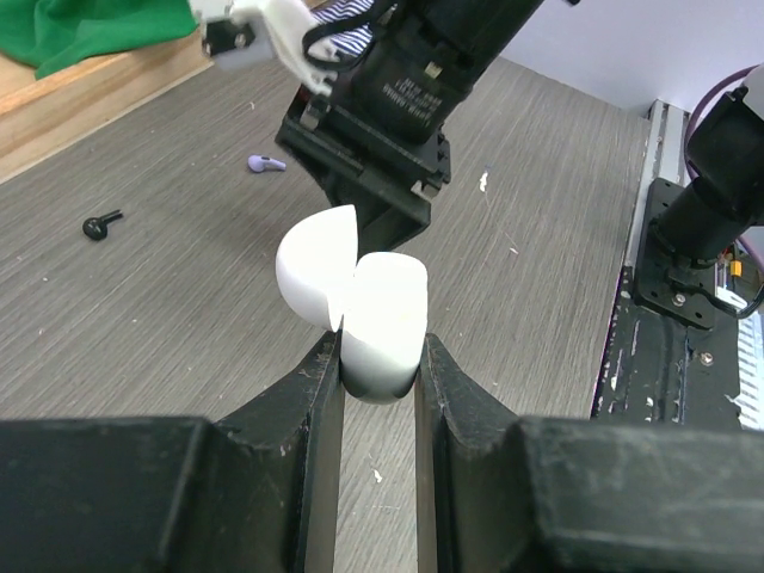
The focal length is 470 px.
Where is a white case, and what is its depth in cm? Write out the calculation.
Pixel: (359, 288)
Endpoints: (309, 218), (416, 372)
Size in the image = sqrt((416 - 309)^2 + (372 - 218)^2) = 188 px
Actual size: about 4.8 cm
Depth = focal length * actual size / size in the image = 470 * 4.8 / 188 = 12.0 cm
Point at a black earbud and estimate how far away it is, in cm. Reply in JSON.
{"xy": [102, 222], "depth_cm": 34.2}
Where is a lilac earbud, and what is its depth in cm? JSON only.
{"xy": [269, 162], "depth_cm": 41.3}
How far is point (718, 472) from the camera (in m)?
0.03
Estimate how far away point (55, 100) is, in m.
0.36
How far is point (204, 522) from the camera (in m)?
0.04
